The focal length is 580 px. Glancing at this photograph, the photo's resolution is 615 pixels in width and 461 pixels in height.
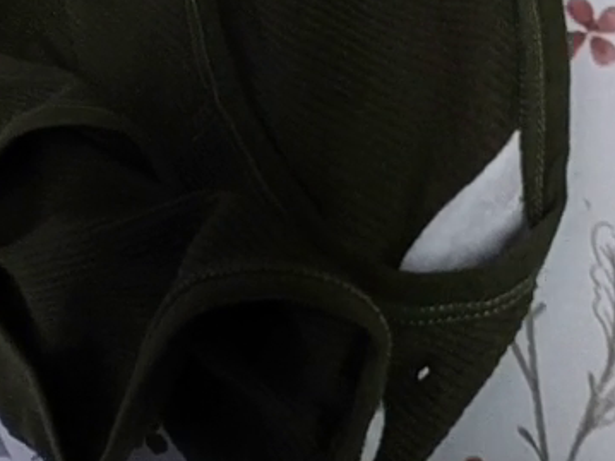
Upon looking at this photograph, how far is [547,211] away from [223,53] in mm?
71

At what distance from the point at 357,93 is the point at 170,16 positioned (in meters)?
0.052

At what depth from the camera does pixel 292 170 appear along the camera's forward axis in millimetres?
111

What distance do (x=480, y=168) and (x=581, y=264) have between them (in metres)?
0.023

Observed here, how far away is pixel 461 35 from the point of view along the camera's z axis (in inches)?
3.67

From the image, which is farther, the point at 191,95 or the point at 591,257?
the point at 191,95

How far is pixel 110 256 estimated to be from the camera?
126 mm

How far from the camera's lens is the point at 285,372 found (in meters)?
0.107

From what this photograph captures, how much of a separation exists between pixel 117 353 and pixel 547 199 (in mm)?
96

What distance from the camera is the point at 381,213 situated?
101mm

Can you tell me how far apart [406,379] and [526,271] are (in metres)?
0.027

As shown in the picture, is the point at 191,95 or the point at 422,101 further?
the point at 191,95

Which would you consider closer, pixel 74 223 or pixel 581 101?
pixel 581 101

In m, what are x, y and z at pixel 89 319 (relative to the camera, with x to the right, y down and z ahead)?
(-0.050, 0.021, 0.127)

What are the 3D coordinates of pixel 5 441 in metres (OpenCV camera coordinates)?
(-0.102, 0.071, 0.171)

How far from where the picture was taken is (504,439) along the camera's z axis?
92mm

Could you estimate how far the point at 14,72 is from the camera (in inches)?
5.86

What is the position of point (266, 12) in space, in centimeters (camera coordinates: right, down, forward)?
(-0.9, -4.4, 11.2)

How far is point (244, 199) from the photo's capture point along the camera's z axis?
11.4 centimetres

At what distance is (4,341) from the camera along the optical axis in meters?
0.131

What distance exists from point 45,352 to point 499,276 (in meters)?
0.104
